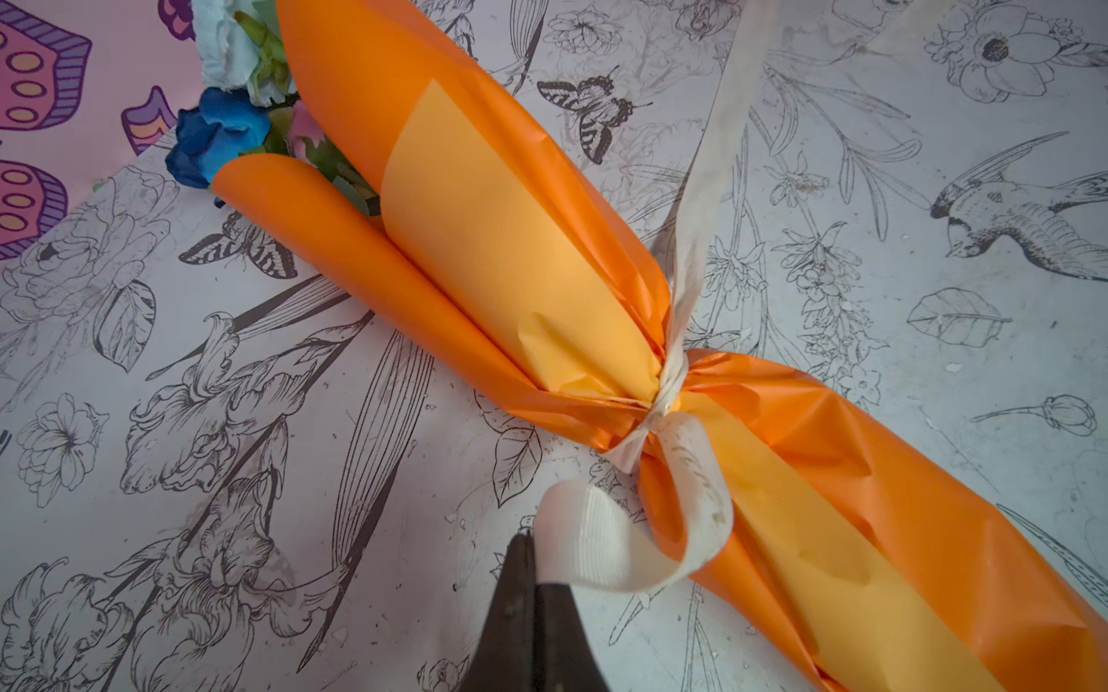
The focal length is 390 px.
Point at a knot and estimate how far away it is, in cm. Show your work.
Location: (625, 455)
Edges: (615, 466), (685, 355)
Size in the image = √((685 − 615)² + (466 − 355)²) = 131 px
Real size ≈ 5.9 cm
Depth = focal length × real size ÷ size in the image = 390 × 5.9 ÷ 131 = 17.6 cm
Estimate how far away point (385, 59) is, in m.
0.146
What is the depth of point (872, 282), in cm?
22.4
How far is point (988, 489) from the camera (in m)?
0.184
